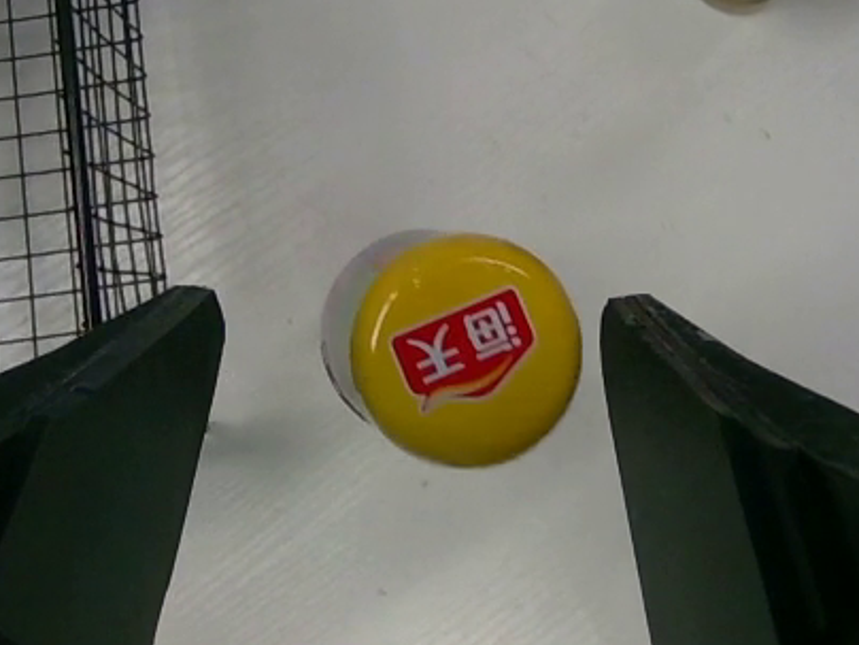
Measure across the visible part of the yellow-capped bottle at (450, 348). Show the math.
Actual span ≈ 3.1 cm
Endpoints: (442, 462), (460, 235)
Span in pixels = sqrt((460 - 442)^2 + (462 - 235)^2) = 228 px
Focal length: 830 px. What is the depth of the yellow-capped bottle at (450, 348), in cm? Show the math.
Distance = focal length * actual span / span in pixels = 830 * 3.1 / 228 = 11.3 cm
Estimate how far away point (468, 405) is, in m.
0.113
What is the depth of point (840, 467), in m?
0.070
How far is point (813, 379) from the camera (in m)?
0.306
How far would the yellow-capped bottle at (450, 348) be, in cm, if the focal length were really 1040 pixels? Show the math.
Distance = focal length * actual span / span in pixels = 1040 * 3.1 / 228 = 14.1 cm
